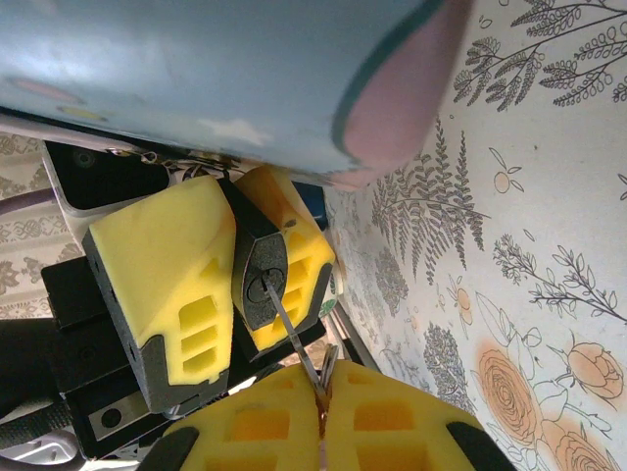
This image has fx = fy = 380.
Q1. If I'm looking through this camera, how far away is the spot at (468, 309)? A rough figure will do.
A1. 18cm

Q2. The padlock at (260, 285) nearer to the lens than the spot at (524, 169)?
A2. yes

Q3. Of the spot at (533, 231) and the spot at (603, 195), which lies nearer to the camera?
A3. the spot at (603, 195)

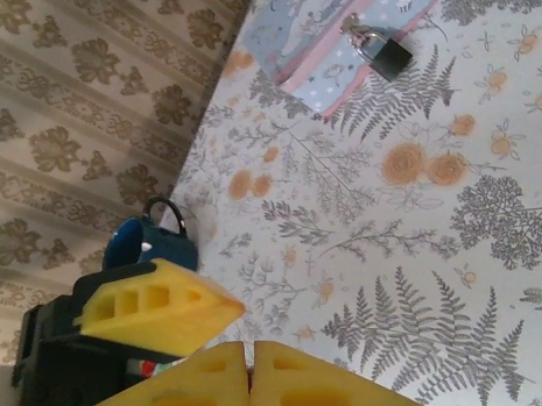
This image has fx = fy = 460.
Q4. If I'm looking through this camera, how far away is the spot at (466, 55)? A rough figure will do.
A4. 40cm

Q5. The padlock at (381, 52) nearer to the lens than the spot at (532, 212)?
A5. no

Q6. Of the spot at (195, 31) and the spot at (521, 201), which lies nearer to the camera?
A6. the spot at (521, 201)

